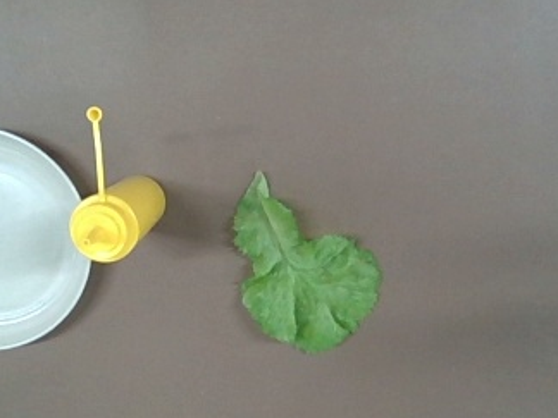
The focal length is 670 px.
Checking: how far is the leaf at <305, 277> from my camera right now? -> about 23.4 inches
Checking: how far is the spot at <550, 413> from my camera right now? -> about 24.7 inches
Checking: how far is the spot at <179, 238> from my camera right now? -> about 23.4 inches
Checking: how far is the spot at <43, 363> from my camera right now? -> about 24.0 inches
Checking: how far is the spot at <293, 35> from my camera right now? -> about 22.5 inches
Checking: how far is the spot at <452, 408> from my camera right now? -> about 24.6 inches
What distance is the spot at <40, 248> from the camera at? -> about 23.1 inches
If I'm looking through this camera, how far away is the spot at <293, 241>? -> about 23.1 inches
